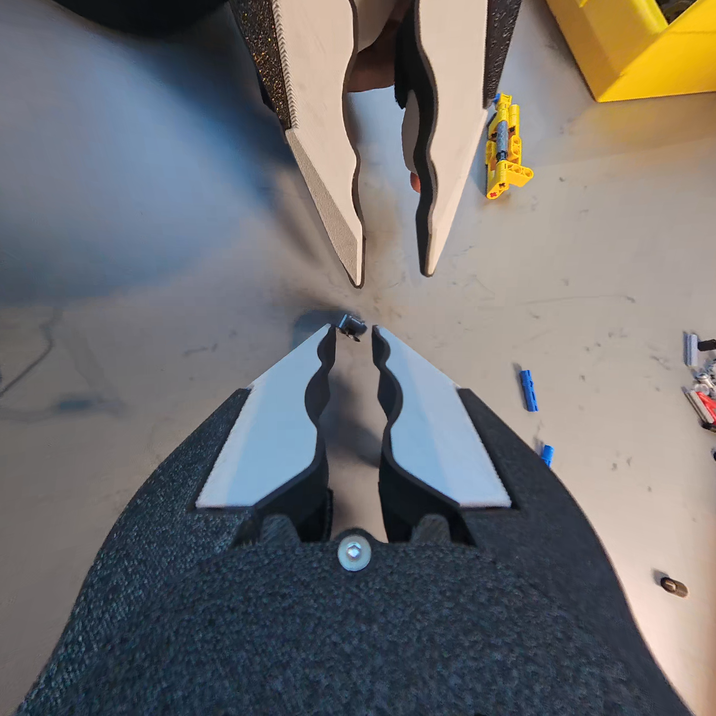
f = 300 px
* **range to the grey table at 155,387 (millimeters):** 133
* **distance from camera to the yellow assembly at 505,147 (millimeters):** 190
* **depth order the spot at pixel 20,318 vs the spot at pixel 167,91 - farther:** spot at pixel 167,91
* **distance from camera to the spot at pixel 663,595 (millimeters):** 168
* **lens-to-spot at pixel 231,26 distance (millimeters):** 180
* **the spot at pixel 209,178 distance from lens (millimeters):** 159
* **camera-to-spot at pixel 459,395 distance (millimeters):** 92
